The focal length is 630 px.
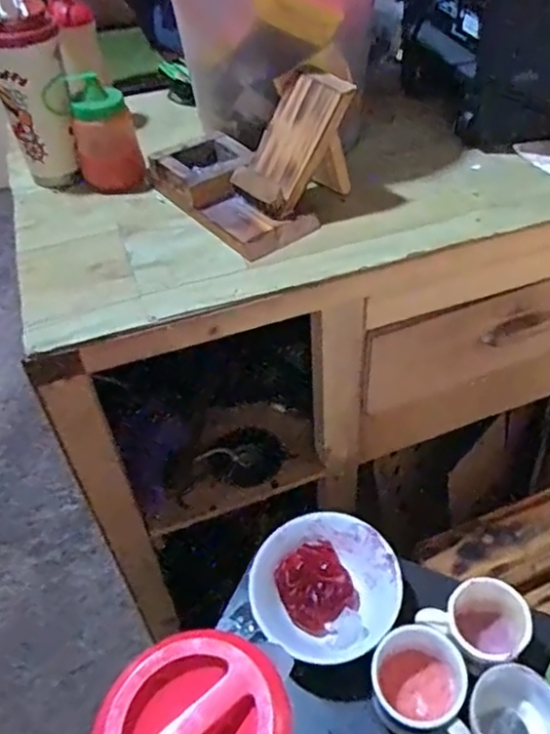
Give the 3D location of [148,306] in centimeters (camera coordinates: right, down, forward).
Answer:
(-12.1, -5.9, 61.8)

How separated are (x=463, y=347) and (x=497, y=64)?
1.168 feet

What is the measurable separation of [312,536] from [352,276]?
11.73 inches

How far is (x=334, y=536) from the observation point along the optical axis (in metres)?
0.72

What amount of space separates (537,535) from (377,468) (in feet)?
0.87

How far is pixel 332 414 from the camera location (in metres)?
0.80

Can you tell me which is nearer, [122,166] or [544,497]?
[122,166]

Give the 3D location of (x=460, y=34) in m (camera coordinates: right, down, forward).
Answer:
(0.240, -0.429, 0.779)

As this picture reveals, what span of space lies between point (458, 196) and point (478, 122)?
160 mm

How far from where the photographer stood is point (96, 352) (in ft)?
1.98

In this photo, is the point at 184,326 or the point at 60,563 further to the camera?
the point at 60,563

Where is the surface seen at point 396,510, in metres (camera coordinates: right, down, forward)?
(0.210, 0.246, 1.087)

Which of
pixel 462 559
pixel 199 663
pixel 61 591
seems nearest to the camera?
pixel 199 663

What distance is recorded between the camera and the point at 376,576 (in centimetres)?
68.0

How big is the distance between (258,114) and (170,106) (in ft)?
0.73

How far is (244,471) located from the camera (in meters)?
0.86

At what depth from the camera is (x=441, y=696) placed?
62.0 cm

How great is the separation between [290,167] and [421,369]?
30.6 centimetres

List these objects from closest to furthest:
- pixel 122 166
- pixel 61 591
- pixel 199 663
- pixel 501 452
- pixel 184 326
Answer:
1. pixel 199 663
2. pixel 184 326
3. pixel 122 166
4. pixel 501 452
5. pixel 61 591

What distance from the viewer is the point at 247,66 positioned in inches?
29.68

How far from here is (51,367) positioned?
1.944 feet

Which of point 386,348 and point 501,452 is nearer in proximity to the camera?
point 386,348

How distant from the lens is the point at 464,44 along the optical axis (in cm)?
78.2
